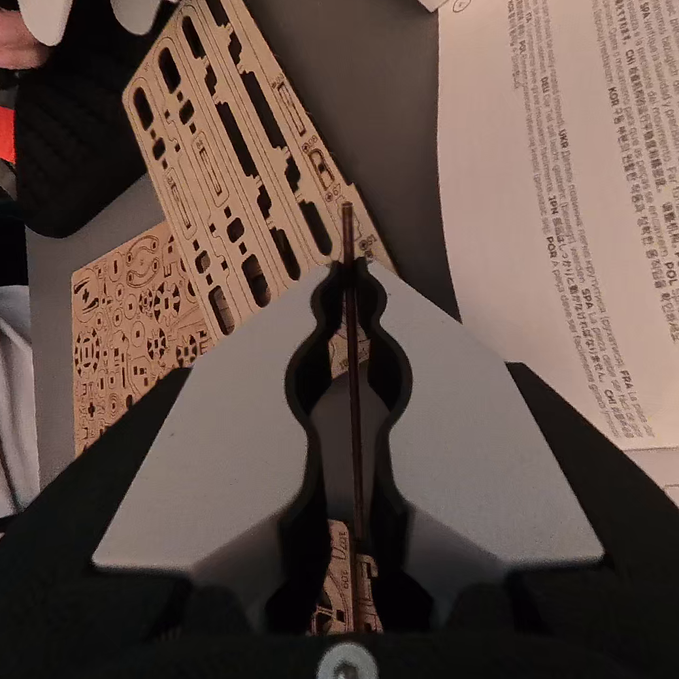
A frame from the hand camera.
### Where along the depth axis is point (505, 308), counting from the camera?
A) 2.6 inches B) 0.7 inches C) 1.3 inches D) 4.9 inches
D) 4.9 inches

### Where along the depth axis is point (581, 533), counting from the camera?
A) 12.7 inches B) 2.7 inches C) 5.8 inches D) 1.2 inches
B) 2.7 inches

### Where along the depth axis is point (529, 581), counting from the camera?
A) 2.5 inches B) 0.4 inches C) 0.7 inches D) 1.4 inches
A) 2.5 inches

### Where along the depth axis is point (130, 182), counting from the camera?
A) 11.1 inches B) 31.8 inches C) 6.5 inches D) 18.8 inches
A) 11.1 inches

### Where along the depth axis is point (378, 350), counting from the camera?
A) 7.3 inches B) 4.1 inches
B) 4.1 inches

